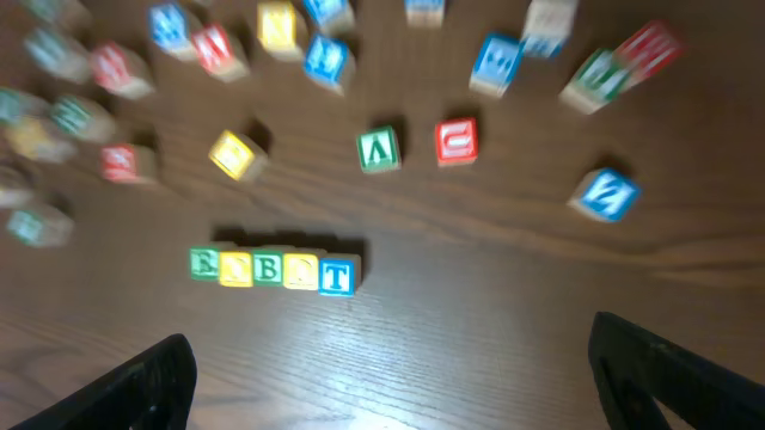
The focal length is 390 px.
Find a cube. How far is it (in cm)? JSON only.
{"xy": [606, 192], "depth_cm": 28.3}
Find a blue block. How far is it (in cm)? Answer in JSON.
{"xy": [338, 269], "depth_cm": 32.3}
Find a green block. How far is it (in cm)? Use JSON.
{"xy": [378, 145], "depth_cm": 31.1}
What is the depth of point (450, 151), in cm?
30.2
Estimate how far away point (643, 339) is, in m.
0.077
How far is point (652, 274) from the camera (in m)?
0.309
